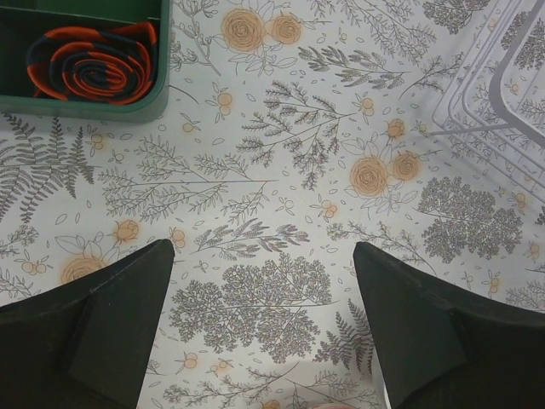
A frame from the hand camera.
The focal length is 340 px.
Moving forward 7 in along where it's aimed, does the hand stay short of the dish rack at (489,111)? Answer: yes
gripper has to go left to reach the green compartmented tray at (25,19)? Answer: yes
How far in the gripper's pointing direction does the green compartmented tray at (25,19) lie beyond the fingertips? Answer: About 6.2 in.
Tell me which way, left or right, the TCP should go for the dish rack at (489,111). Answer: The dish rack at (489,111)? right.
